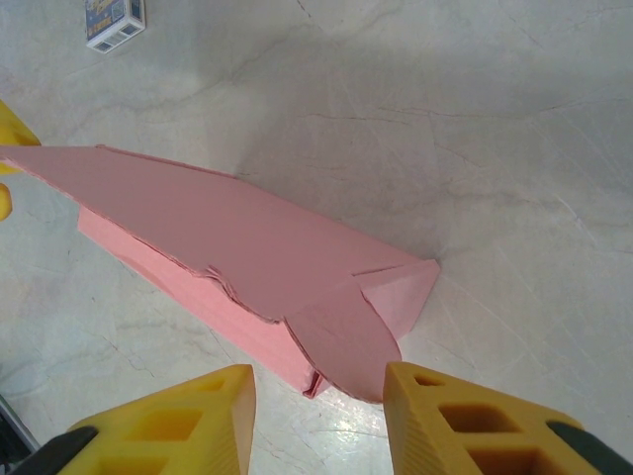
- What lateral offset do the fingertips have to make up to be aligned with the box near [113, 20]?
A) right 6.7 inches B) left 6.7 inches
- B
- would 20 inches of forward travel leave the gripper short of the box near [113, 20]
A) Yes B) No
- B
